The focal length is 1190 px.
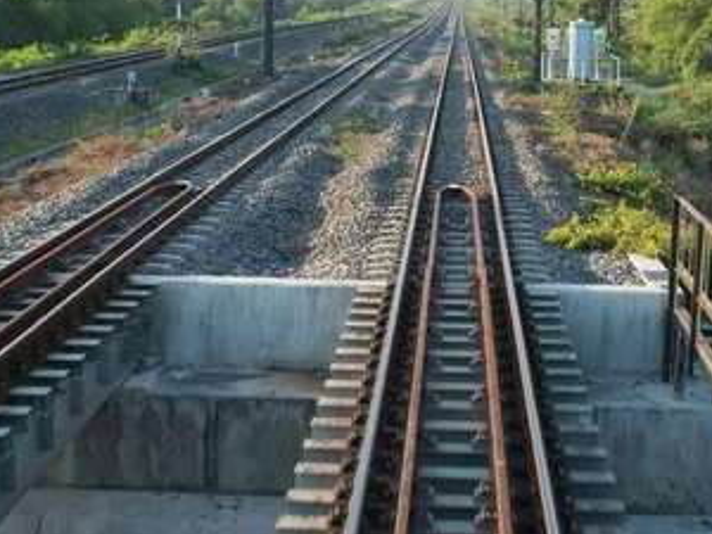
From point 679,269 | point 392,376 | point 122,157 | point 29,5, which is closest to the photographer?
point 392,376

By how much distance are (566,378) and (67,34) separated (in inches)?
2003

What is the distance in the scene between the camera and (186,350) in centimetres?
968

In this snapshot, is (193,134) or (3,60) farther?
(3,60)

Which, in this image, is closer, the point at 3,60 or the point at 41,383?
the point at 41,383

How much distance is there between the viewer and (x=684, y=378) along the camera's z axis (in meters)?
8.70

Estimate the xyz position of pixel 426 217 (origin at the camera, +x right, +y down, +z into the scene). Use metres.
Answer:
(0.74, -0.53, 12.53)

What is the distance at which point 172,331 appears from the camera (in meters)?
9.68

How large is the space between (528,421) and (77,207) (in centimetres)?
754

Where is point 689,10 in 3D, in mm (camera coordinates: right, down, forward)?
(14097, -10842, 50237)

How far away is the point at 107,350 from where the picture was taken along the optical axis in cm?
860

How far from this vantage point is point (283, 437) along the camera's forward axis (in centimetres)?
876

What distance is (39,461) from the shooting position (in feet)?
24.2

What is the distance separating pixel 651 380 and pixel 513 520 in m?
3.84

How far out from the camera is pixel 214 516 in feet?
27.8

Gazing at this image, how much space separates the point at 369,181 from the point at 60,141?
9.39 metres

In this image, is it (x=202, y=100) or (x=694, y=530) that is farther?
(x=202, y=100)

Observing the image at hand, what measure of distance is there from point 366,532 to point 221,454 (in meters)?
3.38

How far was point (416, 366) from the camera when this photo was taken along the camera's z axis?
24.8ft

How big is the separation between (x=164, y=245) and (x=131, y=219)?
1.43 m

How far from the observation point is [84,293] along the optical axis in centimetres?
893

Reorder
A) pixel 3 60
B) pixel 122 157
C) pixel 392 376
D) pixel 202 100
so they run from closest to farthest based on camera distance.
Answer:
pixel 392 376 < pixel 122 157 < pixel 202 100 < pixel 3 60

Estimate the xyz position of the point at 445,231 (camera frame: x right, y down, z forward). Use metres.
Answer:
(0.90, -0.36, 12.12)
